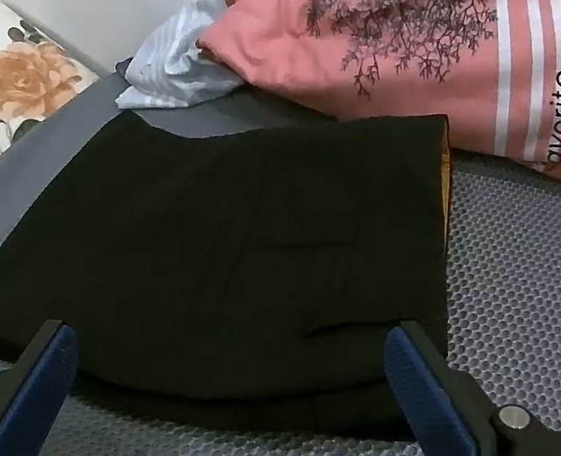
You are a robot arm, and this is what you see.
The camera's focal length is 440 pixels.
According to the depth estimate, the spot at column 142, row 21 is 21.3 inches from the camera.
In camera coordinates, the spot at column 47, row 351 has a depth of 3.5 inches.
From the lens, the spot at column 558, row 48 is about 8.6 inches away.
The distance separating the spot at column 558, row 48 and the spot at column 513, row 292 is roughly 5.9 inches.
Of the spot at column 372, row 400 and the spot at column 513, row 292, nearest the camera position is the spot at column 372, row 400.
